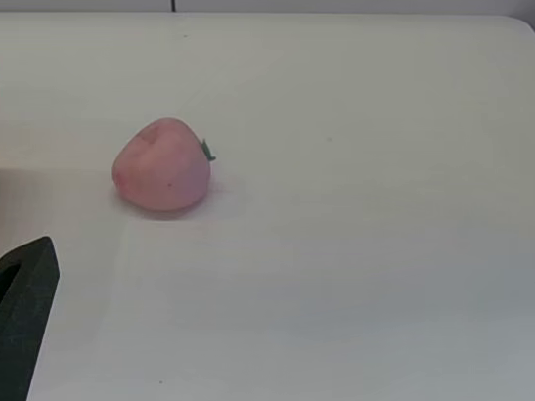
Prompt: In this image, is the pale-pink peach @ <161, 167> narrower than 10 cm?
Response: yes

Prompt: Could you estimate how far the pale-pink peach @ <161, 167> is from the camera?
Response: about 40.6 cm

